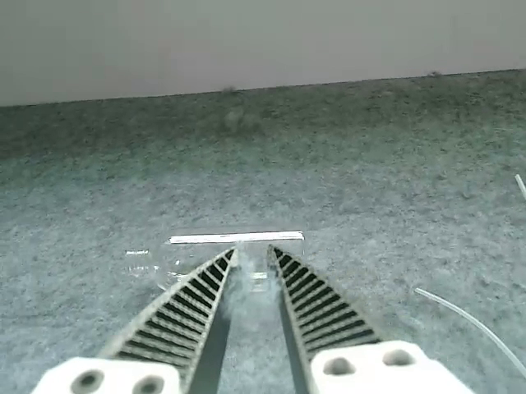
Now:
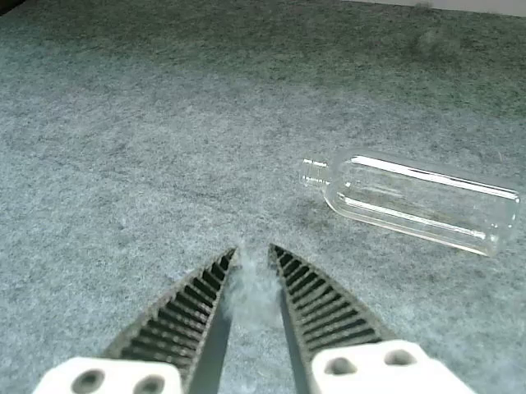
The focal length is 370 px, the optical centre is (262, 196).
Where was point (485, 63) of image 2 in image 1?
[283, 127]
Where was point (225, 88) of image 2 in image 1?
[53, 199]
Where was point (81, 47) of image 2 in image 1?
out of view
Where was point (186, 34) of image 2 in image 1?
[8, 155]
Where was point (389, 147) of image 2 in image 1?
[216, 216]
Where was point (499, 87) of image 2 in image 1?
[296, 144]
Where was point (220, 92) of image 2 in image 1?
[48, 204]
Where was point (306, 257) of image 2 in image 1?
hidden
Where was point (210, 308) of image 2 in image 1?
on the gripper
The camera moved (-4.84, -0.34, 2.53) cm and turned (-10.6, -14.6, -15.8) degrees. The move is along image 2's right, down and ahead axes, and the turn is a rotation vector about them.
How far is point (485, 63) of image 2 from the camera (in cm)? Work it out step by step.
In image 1: (283, 127)
Lens distortion: small
Corrected for the turn = (283, 127) rotated by (10.6, 14.6, 15.8) degrees = (415, 70)
Disparity in x = 415 − 485 = -70 px
Pixels from centre = 415 − 262 = 153 px
Depth = (focal length × move right − pixels from centre × move ahead) ÷ disparity = (370 × (-4.84) − 153 × 2.53) ÷ (-70) = (-1790.8 − 387.09) ÷ (-70) = -2177.89 ÷ (-70) = 31.1 cm
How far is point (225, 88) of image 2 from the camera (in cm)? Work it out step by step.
In image 1: (53, 199)
Lens distortion: small
Corrected for the turn = (53, 199) rotated by (10.6, 14.6, 15.8) degrees = (175, 92)
Disparity in x = 175 − 225 = -50 px
Pixels from centre = 175 − 262 = -87 px
Depth = (focal length × move right − pixels from centre × move ahead) ÷ disparity = (370 × (-4.84) − (-87) × 2.53) ÷ (-50) = (-1790.8 − (-220.11)) ÷ (-50) = -1570.69 ÷ (-50) = 31.4 cm
